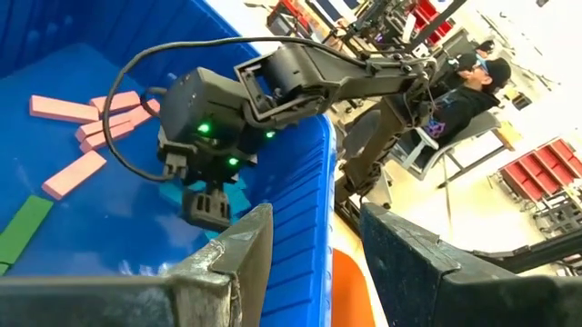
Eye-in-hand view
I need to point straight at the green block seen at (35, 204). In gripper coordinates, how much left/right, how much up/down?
Left: 0.236 metres, down: 0.064 metres

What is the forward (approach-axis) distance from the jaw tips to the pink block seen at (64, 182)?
0.160 metres

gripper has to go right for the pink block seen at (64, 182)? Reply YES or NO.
NO

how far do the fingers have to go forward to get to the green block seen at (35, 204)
0.130 metres

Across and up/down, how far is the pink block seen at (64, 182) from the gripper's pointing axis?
Left: 0.230 metres, down: 0.055 metres

